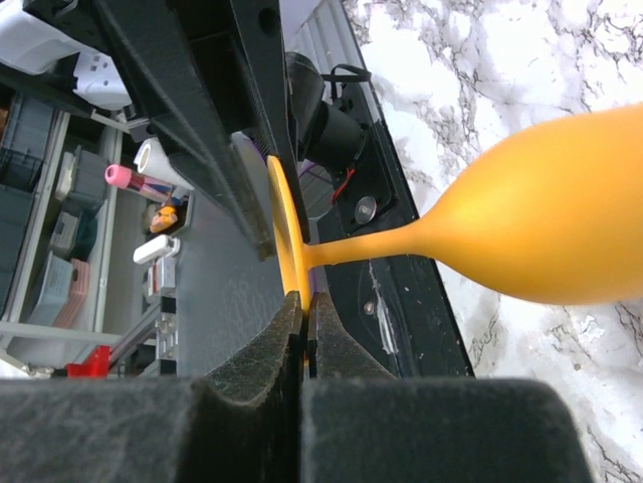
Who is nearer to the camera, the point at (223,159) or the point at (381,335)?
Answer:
The point at (223,159), it seems.
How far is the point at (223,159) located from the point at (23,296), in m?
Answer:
I get 1.993 m.
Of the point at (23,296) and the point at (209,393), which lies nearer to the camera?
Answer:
Closer: the point at (209,393)
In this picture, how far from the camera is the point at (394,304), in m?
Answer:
About 0.398 m.
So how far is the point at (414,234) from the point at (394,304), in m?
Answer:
0.248 m or so.
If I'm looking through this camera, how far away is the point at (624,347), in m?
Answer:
The depth is 0.253 m.
